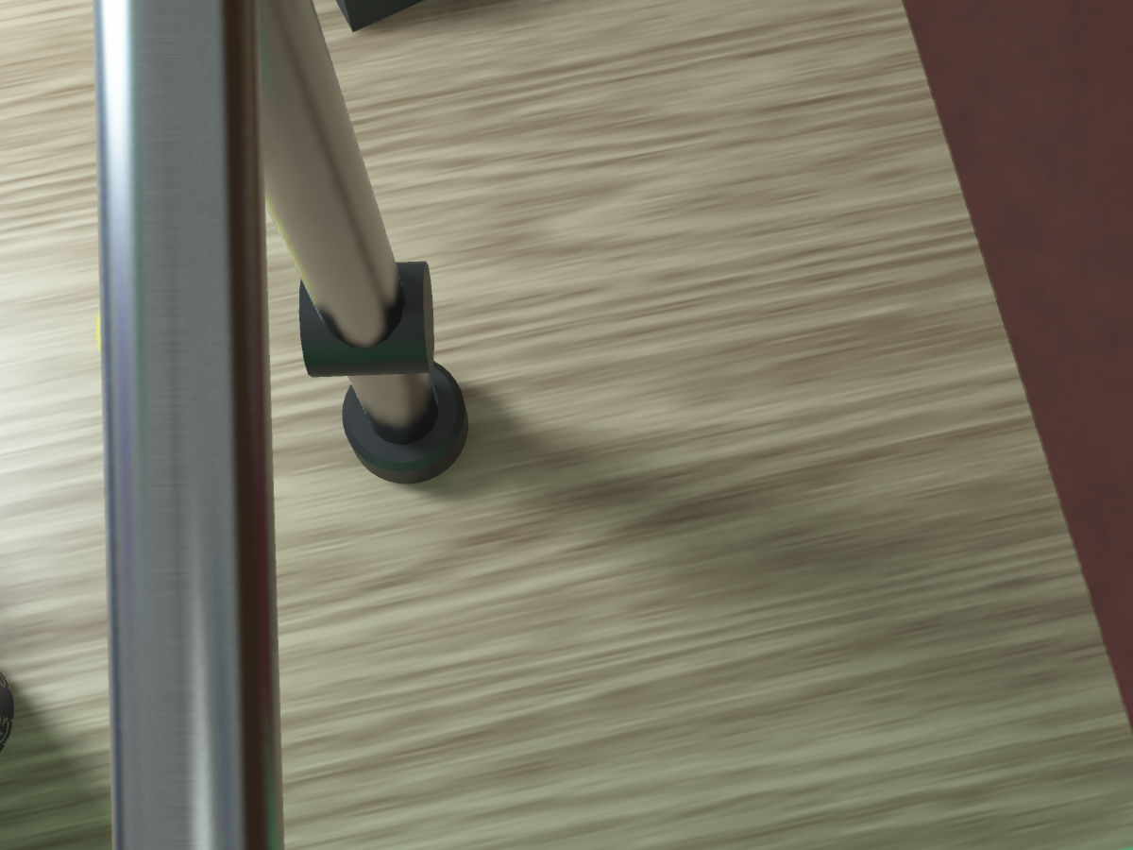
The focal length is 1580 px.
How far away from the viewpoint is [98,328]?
93.4 cm

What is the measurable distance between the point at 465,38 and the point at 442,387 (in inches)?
9.69

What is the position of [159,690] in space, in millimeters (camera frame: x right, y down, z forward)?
(-93, 61, 361)

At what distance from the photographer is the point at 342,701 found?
0.871 m

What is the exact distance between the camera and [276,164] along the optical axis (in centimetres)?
53.7

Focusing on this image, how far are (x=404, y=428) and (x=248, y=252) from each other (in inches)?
18.70

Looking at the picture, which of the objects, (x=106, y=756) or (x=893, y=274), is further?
(x=893, y=274)

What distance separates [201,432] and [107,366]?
0.097 ft

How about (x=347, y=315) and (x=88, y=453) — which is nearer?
(x=347, y=315)

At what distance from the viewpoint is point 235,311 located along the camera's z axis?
373mm

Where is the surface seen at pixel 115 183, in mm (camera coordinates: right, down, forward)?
(-106, -57, 372)

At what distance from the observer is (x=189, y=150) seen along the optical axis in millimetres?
370

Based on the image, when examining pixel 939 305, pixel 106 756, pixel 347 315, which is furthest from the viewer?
pixel 939 305

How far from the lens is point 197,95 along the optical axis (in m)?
0.372

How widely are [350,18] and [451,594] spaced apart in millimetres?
366

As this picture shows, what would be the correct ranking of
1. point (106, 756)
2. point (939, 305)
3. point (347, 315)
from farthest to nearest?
point (939, 305) → point (106, 756) → point (347, 315)

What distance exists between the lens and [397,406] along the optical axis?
0.815 metres

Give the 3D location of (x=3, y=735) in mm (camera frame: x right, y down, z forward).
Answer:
(-306, 168, 855)

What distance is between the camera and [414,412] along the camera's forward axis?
2.740ft

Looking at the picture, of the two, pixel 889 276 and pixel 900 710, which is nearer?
pixel 900 710

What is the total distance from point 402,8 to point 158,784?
72.4 cm

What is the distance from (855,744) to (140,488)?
580mm

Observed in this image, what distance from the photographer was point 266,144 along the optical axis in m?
0.522
